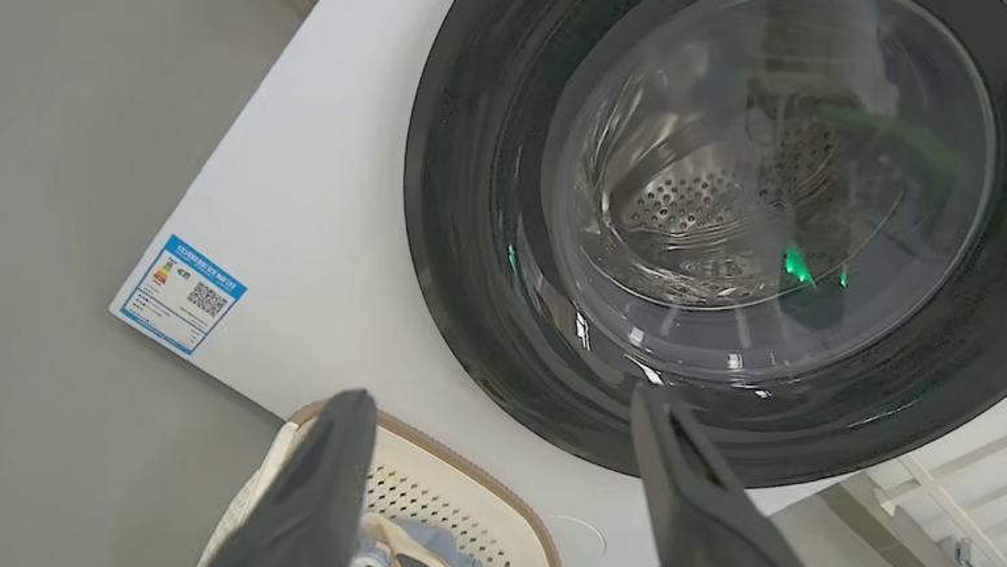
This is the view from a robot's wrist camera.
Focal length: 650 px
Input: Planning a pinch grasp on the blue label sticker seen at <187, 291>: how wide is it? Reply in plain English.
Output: 6.7 cm or so.
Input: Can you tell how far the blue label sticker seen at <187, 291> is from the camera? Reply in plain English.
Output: I'd say 51.5 cm.
